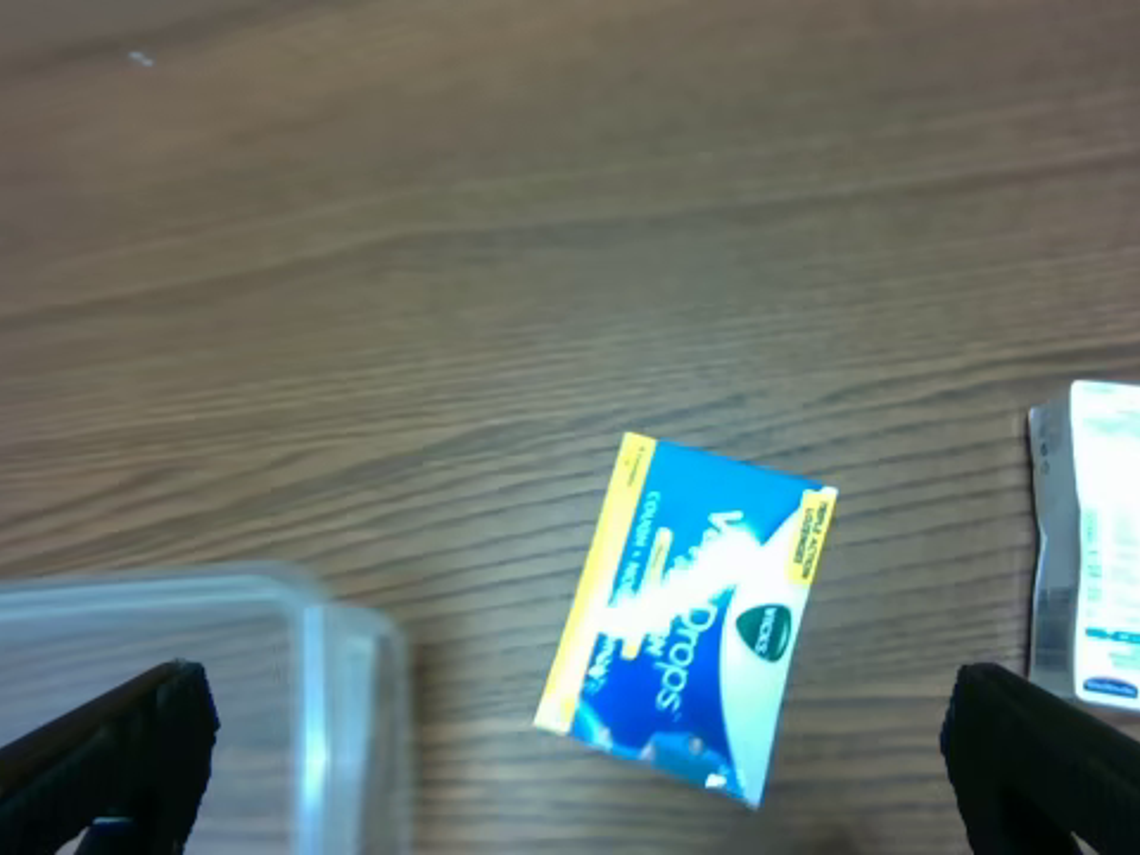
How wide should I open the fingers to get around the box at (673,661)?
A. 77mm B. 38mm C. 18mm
A.
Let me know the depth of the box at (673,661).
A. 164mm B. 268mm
B.
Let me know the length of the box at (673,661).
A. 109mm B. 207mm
A.
